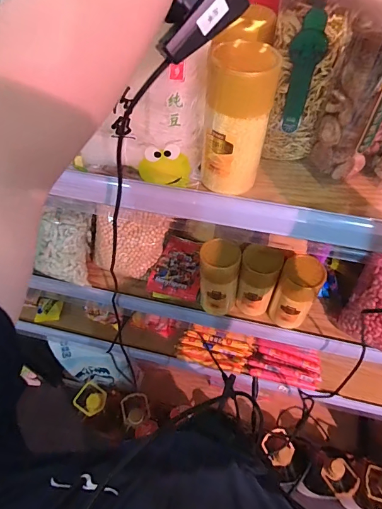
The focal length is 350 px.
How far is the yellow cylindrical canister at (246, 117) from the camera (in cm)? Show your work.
Edge pixels: (247, 41), (228, 195)
Actual size ≈ 15.6 cm
Apparent size = √((247 - 228)² + (195 - 41)²) = 155 px
Depth = focal length · actual size / apparent size = 350 · 15.6 / 155 = 35.2 cm
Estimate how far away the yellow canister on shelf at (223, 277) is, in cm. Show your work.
Edge pixels: (222, 239), (212, 314)
Actual size ≈ 12.7 cm
Apparent size = √((222 - 212)² + (314 - 239)²) = 76 px
Depth = focal length · actual size / apparent size = 350 · 12.7 / 76 = 58.5 cm
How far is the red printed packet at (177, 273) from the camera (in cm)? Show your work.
Edge pixels: (174, 235), (174, 299)
Actual size ≈ 12.0 cm
Apparent size = 299 - 235 = 64 px
Depth = focal length · actual size / apparent size = 350 · 12.0 / 64 = 65.6 cm
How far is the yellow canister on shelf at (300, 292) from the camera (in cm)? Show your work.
Edge pixels: (310, 255), (284, 328)
Actual size ≈ 12.7 cm
Apparent size = √((310 - 284)² + (328 - 255)²) = 77 px
Depth = focal length · actual size / apparent size = 350 · 12.7 / 77 = 57.7 cm
